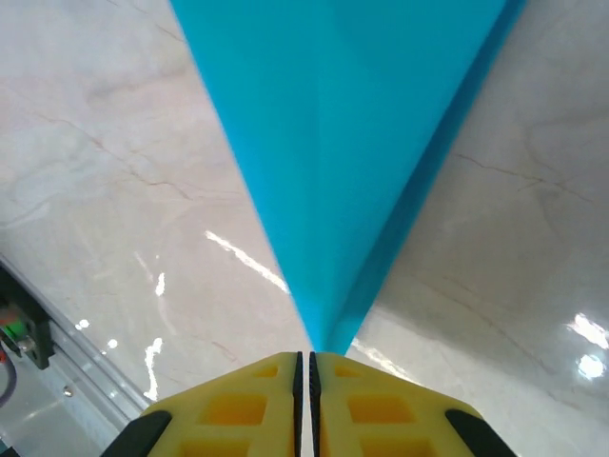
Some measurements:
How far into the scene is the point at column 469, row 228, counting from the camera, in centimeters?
I'd estimate 8.4 centimeters.
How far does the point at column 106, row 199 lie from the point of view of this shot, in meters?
Depth: 0.167 meters.
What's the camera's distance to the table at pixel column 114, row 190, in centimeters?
16.0 centimeters from the camera.
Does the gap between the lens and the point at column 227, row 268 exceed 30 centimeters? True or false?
False
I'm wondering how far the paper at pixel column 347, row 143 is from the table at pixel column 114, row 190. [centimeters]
approx 11.5 centimeters
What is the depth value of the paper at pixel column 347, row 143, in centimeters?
9.0 centimeters, roughly.
